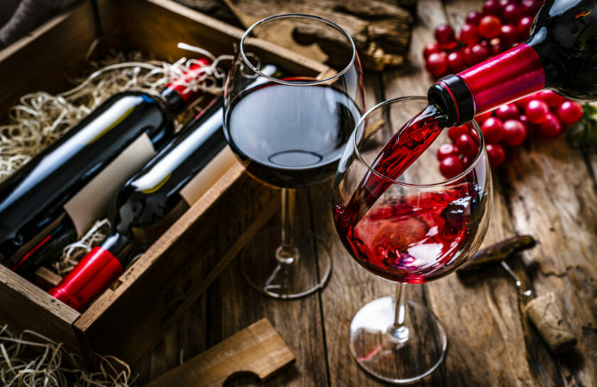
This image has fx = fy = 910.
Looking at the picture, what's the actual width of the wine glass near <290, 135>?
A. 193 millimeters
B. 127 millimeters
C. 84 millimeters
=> C
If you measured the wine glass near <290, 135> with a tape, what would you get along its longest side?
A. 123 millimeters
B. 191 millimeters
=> B
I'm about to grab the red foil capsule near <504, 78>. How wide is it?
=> 27 millimeters
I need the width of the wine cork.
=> 21 millimeters
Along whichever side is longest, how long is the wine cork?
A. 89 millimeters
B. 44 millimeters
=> B
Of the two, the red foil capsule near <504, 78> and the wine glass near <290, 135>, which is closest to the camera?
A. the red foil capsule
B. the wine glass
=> A
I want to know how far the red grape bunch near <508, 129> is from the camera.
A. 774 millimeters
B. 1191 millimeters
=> A
